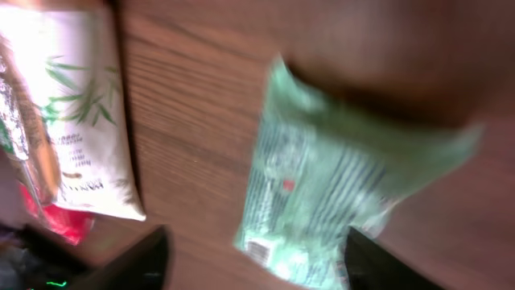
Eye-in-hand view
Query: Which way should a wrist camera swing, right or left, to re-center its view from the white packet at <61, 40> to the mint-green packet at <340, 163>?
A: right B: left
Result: A
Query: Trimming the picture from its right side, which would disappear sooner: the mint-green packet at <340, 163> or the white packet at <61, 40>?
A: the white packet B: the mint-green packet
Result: B
